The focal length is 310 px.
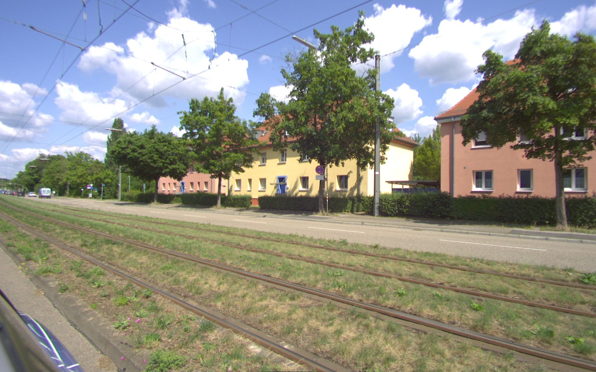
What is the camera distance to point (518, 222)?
15.8 meters

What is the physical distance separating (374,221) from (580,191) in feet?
37.7

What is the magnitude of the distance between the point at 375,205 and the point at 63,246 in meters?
17.1

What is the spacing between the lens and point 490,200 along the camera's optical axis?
55.4 feet

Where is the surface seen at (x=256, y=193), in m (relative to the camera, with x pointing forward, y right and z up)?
(35.59, -4.21, -0.97)

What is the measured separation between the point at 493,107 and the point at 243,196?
27.6 metres

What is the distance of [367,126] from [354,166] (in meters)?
7.83

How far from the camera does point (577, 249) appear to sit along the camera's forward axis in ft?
31.6

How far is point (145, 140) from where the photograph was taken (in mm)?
39787

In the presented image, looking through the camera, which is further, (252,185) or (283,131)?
(252,185)

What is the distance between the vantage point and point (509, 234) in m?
13.0

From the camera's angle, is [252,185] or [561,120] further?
[252,185]

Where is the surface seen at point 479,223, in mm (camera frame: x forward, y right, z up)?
(16868, 10127, -2065)

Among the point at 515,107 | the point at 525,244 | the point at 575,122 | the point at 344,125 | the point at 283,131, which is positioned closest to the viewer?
the point at 525,244

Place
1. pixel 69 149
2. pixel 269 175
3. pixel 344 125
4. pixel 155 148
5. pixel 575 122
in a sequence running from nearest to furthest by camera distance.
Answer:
pixel 575 122
pixel 344 125
pixel 269 175
pixel 155 148
pixel 69 149

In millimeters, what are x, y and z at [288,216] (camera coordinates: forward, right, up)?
(23639, -380, -2349)

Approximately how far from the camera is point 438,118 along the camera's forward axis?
72.7 ft

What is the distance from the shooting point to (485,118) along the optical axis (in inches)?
582

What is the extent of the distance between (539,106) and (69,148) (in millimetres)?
60933

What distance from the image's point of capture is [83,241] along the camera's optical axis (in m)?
9.35

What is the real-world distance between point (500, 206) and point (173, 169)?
1359 inches

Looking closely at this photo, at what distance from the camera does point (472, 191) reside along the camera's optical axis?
20.8 m

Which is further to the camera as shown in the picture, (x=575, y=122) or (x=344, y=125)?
(x=344, y=125)
